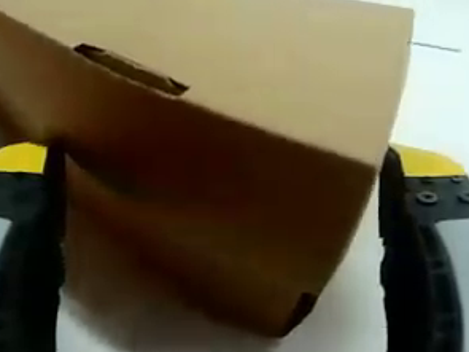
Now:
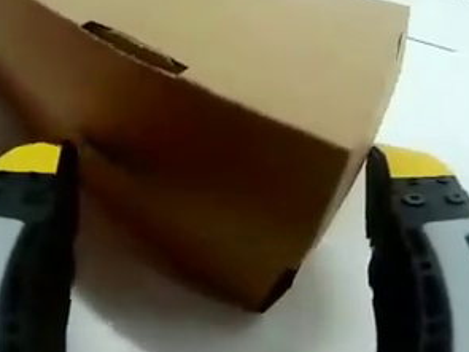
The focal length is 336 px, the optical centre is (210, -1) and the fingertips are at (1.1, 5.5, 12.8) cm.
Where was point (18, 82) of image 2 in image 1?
[13, 107]
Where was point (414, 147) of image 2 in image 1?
[425, 147]
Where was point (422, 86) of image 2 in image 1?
[427, 88]
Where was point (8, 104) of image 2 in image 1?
[4, 130]
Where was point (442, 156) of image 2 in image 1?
[454, 156]
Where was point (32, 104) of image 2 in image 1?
[27, 128]
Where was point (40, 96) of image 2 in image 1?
[35, 120]
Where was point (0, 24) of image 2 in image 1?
out of view
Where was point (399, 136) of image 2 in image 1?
[409, 135]
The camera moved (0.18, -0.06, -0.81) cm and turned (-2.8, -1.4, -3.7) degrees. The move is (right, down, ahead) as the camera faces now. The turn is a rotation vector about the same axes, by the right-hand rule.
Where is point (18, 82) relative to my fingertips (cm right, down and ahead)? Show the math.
In image 1: (13, 107)
Lens distortion: too large to triangulate
Depth ≈ 16.2 cm
Right of the camera ≈ -10.8 cm
Down from the camera ≈ 4.6 cm
Offset = (right, down, depth) − fingertips = (-10.8, 4.6, 16.2) − (1.1, 5.5, 12.8) = (-11.9, -0.9, 3.4) cm
Between the fingers? no
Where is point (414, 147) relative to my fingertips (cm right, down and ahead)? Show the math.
In image 1: (425, 147)
Lens distortion: too large to triangulate
Depth ≈ 18.7 cm
Right of the camera ≈ 14.3 cm
Down from the camera ≈ 10.3 cm
Offset = (right, down, depth) − fingertips = (14.3, 10.3, 18.7) − (1.1, 5.5, 12.8) = (13.2, 4.8, 5.9) cm
Between the fingers? no
